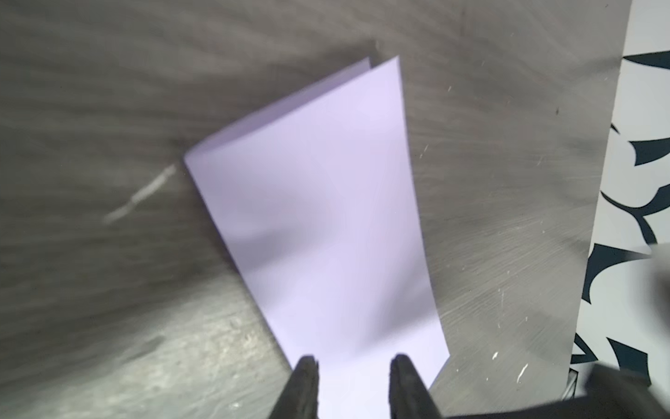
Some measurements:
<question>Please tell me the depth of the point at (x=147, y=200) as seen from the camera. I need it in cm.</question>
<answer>9.8</answer>
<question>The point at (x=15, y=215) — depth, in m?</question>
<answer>0.081</answer>
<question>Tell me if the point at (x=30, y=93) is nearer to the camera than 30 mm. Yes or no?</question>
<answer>No</answer>
